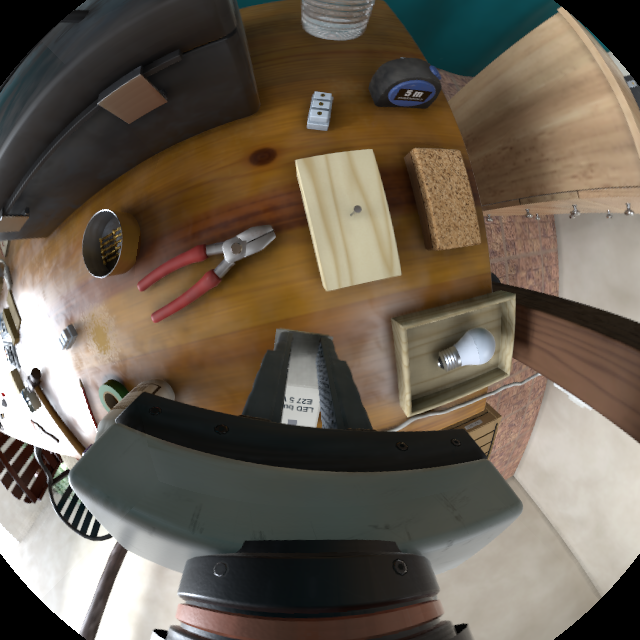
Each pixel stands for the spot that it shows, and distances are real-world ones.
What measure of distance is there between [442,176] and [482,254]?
11.3 centimetres

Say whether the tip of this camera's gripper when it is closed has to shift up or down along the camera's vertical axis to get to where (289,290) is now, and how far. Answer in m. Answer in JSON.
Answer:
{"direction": "up", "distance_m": 0.054}

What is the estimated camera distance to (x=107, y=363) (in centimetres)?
24.8

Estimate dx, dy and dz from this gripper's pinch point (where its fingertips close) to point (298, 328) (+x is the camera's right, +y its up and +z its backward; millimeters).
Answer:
(-9, 15, -45)

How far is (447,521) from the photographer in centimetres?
3.8

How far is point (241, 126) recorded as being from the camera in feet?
0.62

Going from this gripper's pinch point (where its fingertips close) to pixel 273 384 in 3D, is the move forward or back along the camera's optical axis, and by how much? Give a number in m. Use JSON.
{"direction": "back", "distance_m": 0.092}

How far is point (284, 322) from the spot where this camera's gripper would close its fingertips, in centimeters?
5.3

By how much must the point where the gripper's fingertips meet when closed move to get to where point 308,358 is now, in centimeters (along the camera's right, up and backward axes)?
(0.3, -1.0, -0.3)

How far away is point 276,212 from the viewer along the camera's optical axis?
21.9cm

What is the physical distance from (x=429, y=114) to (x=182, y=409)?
1.167 ft

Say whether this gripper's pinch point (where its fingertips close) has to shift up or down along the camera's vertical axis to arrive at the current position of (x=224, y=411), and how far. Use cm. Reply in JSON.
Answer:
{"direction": "down", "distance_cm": 9.3}

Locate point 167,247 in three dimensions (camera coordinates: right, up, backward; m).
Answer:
(-0.169, 0.080, -0.219)

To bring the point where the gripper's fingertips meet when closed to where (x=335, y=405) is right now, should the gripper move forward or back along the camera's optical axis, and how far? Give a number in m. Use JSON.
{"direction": "back", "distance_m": 0.098}

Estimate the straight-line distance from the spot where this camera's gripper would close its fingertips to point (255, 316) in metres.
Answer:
0.07

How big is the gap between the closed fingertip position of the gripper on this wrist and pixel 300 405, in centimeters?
6.0

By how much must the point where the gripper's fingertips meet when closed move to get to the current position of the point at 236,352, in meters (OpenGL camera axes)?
(-0.080, -0.012, -0.048)

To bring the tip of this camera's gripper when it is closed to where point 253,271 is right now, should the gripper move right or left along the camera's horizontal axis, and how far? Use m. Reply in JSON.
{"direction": "left", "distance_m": 0.054}

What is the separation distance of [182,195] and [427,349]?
0.33 meters

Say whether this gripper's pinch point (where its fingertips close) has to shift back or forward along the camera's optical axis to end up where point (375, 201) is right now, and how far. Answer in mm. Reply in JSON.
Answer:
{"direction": "back", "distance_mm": 22}
